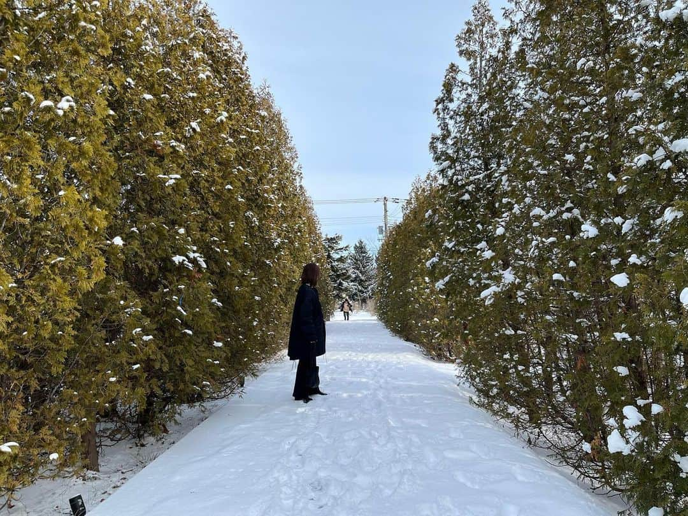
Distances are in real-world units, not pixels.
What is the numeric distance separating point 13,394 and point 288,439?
2.43 meters

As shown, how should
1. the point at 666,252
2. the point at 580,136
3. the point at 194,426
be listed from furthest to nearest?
the point at 194,426 → the point at 580,136 → the point at 666,252

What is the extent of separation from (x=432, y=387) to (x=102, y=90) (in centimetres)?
596

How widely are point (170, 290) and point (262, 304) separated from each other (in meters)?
3.46

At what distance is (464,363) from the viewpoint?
5.60 m

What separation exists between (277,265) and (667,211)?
24.3 ft

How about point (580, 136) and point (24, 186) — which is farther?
point (580, 136)

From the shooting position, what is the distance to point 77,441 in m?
3.44

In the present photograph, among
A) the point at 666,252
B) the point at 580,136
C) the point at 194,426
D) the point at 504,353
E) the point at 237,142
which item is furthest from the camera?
the point at 237,142

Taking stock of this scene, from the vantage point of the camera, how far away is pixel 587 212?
3.51 meters

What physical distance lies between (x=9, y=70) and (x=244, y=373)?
17.4 ft

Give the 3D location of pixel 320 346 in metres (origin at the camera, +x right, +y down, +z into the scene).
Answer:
(-0.37, 1.37, 6.07)

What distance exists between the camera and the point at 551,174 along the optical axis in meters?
3.92

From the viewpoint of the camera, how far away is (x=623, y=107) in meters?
3.24

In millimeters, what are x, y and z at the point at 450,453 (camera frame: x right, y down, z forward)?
(985, 1820, 3650)

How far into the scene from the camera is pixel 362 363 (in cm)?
930

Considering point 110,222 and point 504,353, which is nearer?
point 110,222

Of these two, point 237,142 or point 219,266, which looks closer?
point 219,266

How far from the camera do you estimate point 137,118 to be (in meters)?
4.32

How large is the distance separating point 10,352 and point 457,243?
581 cm

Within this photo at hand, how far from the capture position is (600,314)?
3.51 meters

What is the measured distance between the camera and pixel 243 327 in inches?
266

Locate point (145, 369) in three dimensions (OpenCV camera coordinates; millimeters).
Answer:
(-2412, 1359, 4777)
